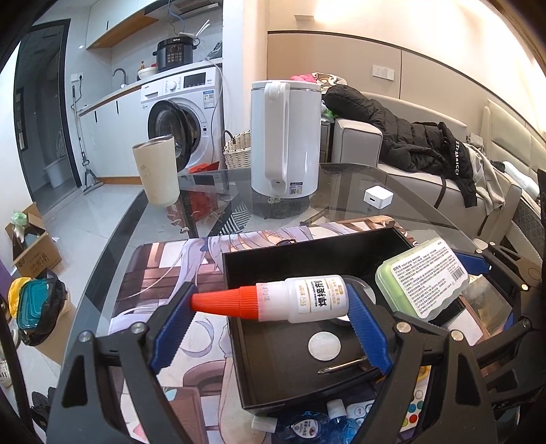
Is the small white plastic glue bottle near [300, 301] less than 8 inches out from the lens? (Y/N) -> Y
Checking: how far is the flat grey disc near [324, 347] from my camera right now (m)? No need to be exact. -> 0.16
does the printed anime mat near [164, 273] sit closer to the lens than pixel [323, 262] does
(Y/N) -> N
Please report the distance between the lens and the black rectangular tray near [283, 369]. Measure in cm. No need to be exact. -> 15
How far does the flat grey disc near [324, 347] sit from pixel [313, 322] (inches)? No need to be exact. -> 1
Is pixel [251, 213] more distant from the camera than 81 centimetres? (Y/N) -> N
